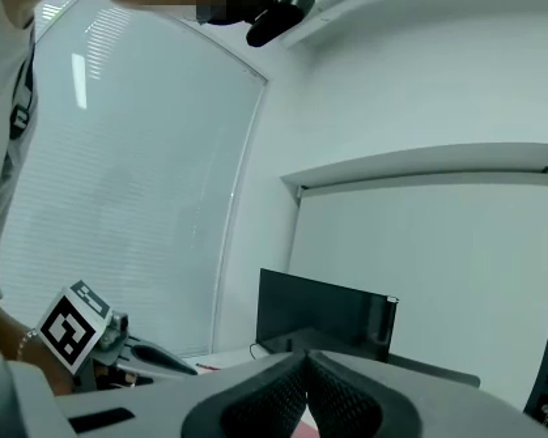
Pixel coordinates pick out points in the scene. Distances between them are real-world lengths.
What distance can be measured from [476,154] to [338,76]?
3.470 feet

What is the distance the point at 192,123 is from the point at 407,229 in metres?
1.177

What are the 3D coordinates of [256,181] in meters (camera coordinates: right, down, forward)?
(-0.106, -0.234, 1.232)

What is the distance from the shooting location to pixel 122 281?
2.431ft

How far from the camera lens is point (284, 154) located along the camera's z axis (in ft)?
4.524

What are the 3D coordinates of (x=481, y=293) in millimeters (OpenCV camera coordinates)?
(778, 255, 465)

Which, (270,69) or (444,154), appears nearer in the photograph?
(444,154)

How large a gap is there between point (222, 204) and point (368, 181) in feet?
2.586

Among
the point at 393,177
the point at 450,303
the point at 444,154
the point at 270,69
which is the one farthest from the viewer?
the point at 270,69

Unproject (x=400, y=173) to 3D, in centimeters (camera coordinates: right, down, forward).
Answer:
(60.1, -24.0, 83.6)

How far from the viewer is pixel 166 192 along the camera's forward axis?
909 millimetres

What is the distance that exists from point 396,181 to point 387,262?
40.3 centimetres

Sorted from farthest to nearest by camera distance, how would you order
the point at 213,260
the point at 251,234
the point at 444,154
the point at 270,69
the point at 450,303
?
the point at 270,69 > the point at 251,234 > the point at 213,260 > the point at 444,154 > the point at 450,303

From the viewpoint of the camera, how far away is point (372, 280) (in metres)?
0.809

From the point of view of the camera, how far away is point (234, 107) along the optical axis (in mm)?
1161

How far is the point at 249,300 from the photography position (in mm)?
1130

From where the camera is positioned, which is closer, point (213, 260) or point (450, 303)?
point (450, 303)

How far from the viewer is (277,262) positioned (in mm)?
1277

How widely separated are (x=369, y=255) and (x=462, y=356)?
60.0 cm

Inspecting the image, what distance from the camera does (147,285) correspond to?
809 millimetres

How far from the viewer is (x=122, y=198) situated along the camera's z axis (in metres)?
0.777

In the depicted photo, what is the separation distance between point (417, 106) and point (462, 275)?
78.5 centimetres

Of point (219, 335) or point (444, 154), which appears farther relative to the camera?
point (219, 335)
